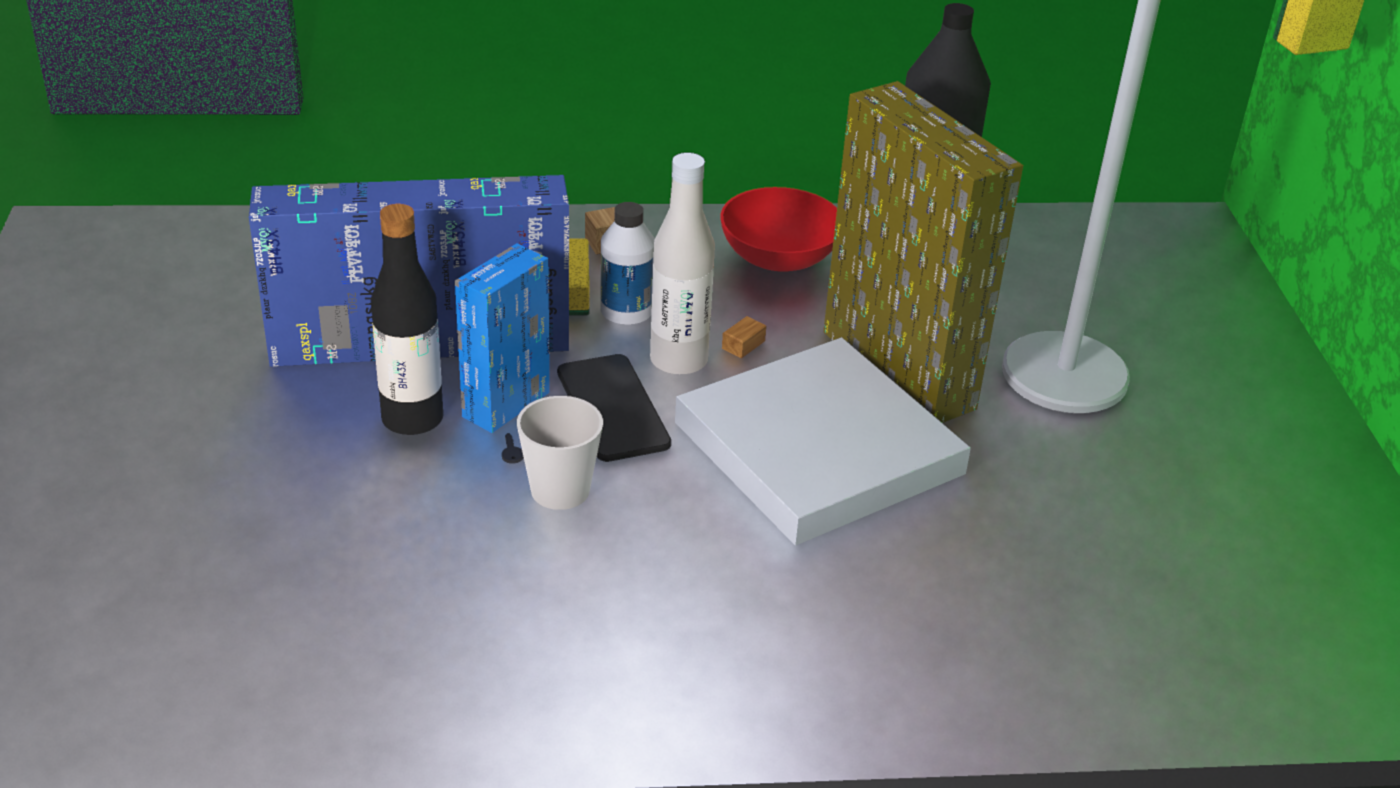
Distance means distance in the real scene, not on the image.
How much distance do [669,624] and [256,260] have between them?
1.788 feet

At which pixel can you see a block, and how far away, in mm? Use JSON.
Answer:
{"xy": [744, 337], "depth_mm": 1703}

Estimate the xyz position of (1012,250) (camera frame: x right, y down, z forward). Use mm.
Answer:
(360, -165, 1903)

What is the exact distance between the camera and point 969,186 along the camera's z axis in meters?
1.472

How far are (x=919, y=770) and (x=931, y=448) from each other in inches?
14.22

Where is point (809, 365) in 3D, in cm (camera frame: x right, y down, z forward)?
(10.9, -2.8, 165.2)

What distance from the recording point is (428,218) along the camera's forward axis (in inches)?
62.48

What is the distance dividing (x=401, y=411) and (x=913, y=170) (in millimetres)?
533

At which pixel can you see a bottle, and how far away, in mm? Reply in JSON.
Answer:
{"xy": [683, 275], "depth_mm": 1613}

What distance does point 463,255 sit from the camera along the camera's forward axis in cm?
161.8

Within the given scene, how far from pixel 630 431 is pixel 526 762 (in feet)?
1.336

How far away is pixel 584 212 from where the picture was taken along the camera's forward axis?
1.926 meters

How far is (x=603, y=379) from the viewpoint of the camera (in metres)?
1.660

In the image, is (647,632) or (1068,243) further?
(1068,243)

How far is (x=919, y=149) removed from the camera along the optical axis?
4.980ft

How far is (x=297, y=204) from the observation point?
1577mm

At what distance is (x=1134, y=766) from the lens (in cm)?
130.7

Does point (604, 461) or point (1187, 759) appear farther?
point (604, 461)

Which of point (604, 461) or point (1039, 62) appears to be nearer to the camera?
point (604, 461)
